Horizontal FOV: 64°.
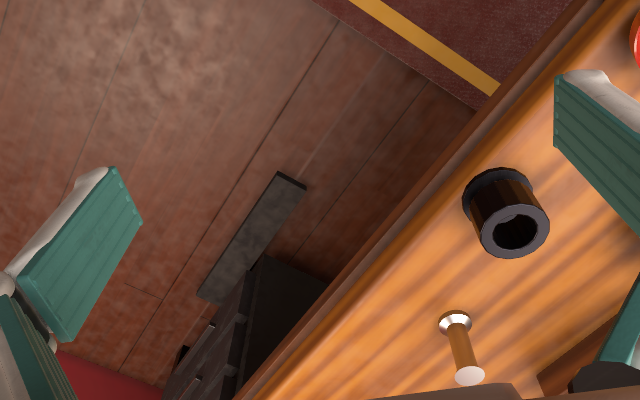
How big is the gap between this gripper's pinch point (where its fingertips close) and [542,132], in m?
0.44

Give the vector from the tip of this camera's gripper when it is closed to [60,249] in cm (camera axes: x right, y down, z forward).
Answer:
(-7.4, 2.9, -3.3)

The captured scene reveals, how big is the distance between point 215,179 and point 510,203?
3.618ft

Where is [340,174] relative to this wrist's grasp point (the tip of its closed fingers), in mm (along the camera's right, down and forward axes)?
(56, -58, 1307)

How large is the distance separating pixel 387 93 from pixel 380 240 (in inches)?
29.44

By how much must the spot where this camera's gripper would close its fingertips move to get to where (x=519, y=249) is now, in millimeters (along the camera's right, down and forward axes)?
(207, 68, 366)

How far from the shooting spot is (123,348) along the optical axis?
1.88 meters

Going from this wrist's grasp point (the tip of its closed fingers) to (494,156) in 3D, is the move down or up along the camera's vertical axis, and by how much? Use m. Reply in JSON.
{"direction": "up", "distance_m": 0.032}

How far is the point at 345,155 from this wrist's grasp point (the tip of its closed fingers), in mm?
1280

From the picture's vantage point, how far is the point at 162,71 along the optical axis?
4.340 feet

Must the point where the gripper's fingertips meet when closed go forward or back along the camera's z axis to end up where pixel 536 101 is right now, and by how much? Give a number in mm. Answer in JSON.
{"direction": "forward", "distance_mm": 362}

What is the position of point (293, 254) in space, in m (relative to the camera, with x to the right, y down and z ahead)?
(-0.085, 0.175, 1.638)

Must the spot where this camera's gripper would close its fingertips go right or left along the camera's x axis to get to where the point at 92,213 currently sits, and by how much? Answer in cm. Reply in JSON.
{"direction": "left", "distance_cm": 7.3}

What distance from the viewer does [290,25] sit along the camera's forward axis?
4.121ft

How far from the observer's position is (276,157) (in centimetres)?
145.2

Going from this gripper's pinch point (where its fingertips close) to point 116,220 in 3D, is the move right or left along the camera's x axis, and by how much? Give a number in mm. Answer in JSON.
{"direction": "left", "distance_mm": 71}

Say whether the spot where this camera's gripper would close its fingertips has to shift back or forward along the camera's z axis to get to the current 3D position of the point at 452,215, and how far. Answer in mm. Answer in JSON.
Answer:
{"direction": "forward", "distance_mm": 429}

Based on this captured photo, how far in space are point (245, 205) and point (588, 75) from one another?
1.43 meters

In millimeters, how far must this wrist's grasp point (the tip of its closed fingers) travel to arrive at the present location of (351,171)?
1305

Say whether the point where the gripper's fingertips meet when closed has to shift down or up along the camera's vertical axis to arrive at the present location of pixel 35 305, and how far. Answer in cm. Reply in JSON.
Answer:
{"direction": "down", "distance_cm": 4.3}
